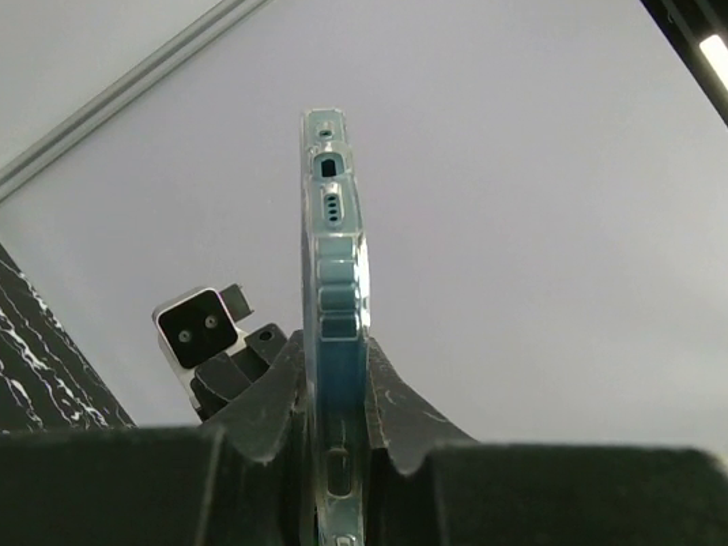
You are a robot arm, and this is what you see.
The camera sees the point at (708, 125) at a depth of 77 centimeters.
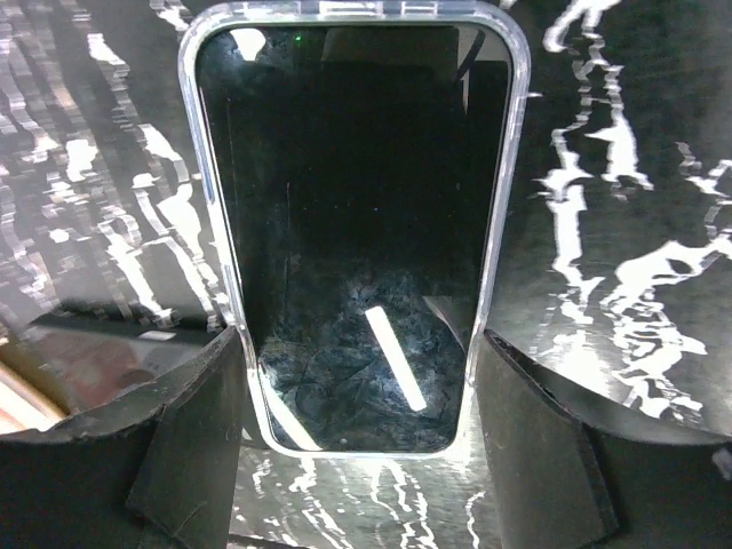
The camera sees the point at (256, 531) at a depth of 33 centimeters.
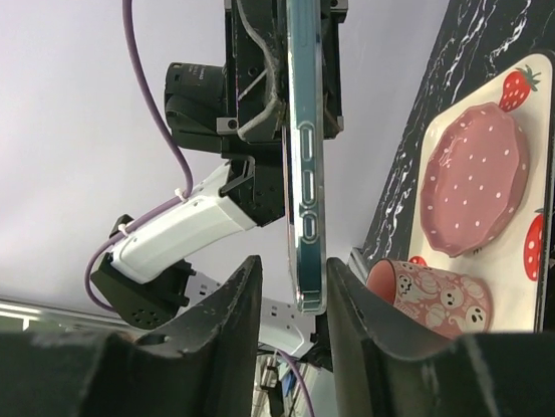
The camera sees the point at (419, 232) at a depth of 59 centimeters.
